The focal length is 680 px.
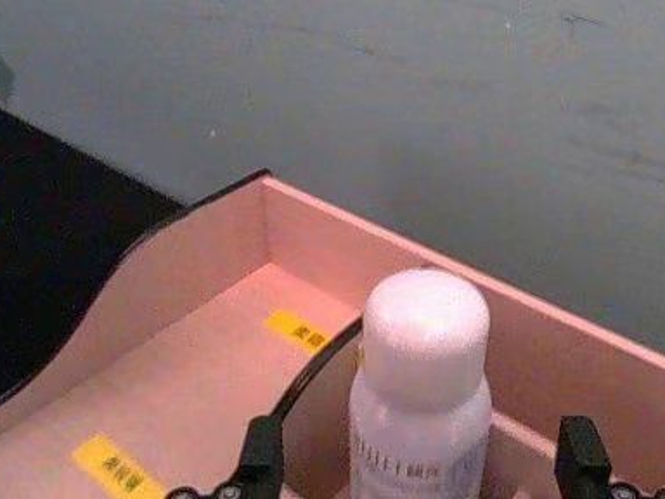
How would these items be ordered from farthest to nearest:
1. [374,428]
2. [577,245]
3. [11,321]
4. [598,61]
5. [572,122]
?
[11,321]
[577,245]
[572,122]
[598,61]
[374,428]

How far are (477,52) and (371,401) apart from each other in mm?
213

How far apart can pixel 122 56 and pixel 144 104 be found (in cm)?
4.2

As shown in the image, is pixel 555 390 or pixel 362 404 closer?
pixel 362 404

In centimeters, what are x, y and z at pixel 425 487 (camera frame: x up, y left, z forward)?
(-7.0, -2.8, 20.2)

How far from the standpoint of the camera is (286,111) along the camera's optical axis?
463 mm

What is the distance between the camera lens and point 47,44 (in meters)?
0.63

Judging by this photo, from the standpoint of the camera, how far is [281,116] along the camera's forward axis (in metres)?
0.47

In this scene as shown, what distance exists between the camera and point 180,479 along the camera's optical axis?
0.27 meters

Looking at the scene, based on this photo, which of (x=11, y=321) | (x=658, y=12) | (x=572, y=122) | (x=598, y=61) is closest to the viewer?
(x=658, y=12)

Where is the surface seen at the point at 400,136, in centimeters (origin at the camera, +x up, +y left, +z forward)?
(6.8, -4.1, 40.5)

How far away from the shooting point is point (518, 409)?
11.94 inches

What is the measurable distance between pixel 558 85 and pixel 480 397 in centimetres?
18.5

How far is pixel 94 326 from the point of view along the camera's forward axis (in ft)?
1.02

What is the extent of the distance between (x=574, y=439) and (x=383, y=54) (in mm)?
281

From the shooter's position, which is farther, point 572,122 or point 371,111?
point 371,111

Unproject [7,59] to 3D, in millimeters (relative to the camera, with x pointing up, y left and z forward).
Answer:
(192, 325, 704)

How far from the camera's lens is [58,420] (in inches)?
11.81

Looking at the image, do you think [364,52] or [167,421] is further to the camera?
[364,52]

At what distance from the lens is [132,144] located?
2.041 ft

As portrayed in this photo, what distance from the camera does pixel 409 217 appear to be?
43.4 centimetres

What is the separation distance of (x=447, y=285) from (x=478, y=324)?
1.6 centimetres

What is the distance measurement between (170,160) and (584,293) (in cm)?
37.0
